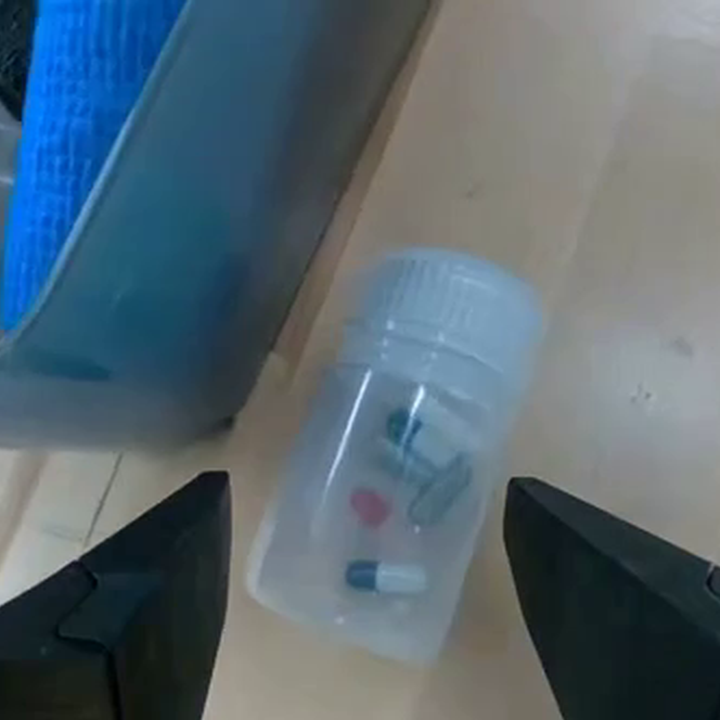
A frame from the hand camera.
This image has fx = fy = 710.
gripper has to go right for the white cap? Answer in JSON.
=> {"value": true}
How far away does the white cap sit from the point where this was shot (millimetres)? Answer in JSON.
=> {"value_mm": 114}
